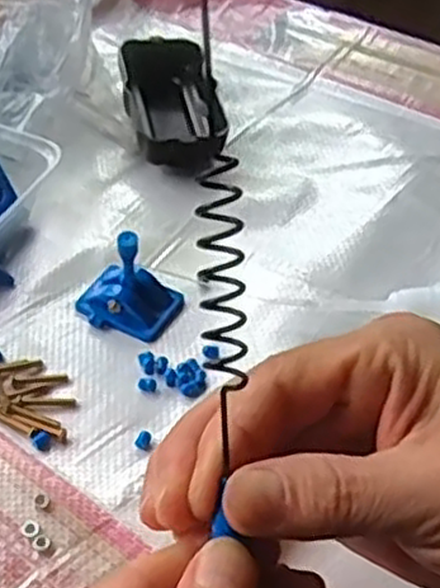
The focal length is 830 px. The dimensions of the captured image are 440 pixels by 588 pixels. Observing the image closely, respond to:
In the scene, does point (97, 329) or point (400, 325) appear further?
point (97, 329)

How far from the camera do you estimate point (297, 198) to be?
47.1cm

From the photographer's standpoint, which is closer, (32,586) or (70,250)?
(32,586)

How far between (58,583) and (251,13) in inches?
18.11

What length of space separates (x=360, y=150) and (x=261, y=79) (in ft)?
0.331

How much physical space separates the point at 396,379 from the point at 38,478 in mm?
160

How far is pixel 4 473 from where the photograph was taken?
329 mm

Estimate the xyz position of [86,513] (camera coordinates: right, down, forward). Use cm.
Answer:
(-5.2, 8.6, 31.5)

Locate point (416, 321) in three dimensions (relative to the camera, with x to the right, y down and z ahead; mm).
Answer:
(56, 9, 252)

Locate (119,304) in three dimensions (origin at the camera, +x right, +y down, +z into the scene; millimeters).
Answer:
(-48, 5, 394)

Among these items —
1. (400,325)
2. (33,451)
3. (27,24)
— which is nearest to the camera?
(400,325)

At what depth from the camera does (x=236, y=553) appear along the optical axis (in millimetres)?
217

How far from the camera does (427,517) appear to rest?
0.698ft

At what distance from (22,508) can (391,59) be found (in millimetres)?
394

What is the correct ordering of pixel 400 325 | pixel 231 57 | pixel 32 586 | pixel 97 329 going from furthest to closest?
pixel 231 57
pixel 97 329
pixel 32 586
pixel 400 325

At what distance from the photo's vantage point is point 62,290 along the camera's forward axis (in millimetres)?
414

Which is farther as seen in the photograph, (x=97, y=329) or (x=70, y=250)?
(x=70, y=250)

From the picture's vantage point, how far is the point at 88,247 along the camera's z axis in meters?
0.442

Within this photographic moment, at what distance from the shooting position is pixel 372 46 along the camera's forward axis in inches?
23.11

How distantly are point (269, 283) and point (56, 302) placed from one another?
0.107 metres

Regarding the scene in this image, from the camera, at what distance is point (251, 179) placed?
48.0 centimetres

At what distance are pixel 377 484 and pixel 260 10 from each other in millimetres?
481

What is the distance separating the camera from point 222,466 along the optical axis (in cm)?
22.4
